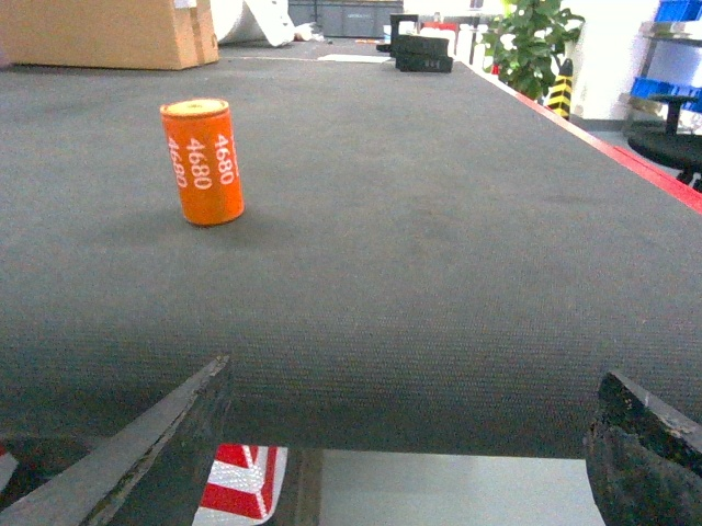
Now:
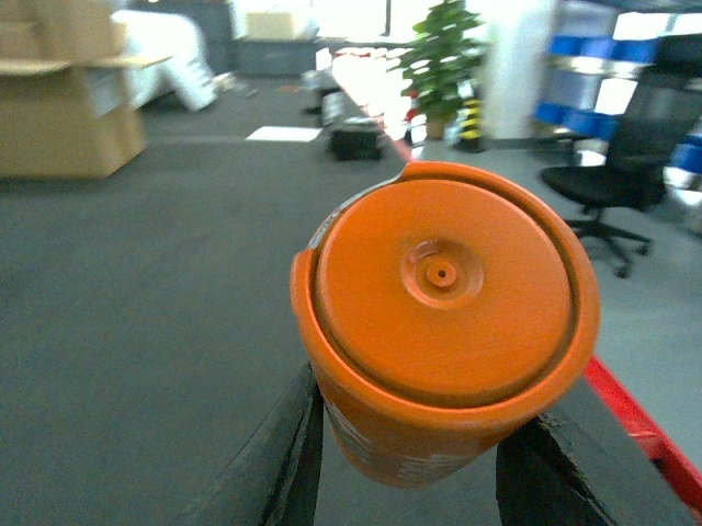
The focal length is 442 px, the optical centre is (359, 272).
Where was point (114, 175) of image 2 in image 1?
[186, 69]
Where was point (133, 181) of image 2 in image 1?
[202, 72]
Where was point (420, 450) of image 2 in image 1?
on the gripper
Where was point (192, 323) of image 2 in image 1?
hidden
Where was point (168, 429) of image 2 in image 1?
hidden
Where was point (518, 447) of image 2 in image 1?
on the gripper
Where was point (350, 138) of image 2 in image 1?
[420, 42]
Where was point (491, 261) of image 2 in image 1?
out of view
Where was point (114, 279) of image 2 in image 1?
hidden
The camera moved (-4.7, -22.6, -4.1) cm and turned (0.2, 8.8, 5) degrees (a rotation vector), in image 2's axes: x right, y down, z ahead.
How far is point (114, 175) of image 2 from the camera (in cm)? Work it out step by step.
Match in image 1: (186, 69)
Lens distortion: small
Without the rotation = (186, 69) rotated by (-0.2, -8.8, -5) degrees = (83, 75)
Parallax in y = 75 - 175 = -100 px
Pixels from centre = 75 - 272 = -197 px
Depth = (focal length * move down - pixels from centre * move ahead) / parallax = (442 * (-22.6) - (-197) * (-4.1)) / (-100) = (-9989.2 - 807.7) / (-100) = -10796.9 / (-100) = 108.0 cm
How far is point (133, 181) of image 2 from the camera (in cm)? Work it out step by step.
Match in image 1: (202, 72)
Lens distortion: small
Without the rotation = (202, 72) rotated by (-0.2, -8.8, -5) degrees = (102, 78)
Parallax in y = 78 - 181 = -103 px
Pixels from centre = 78 - 272 = -194 px
Depth = (focal length * move down - pixels from centre * move ahead) / parallax = (442 * (-22.6) - (-194) * (-4.1)) / (-103) = (-9989.2 - 795.4) / (-103) = -10784.6 / (-103) = 104.7 cm
